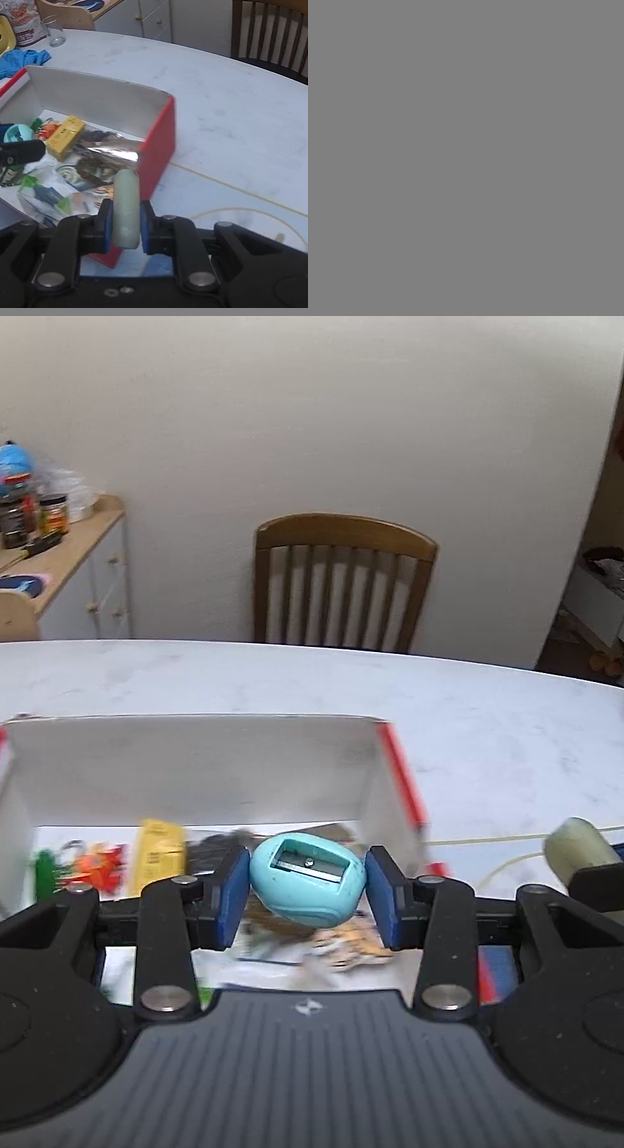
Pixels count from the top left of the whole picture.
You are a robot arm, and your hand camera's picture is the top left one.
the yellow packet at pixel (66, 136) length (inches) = 3.0
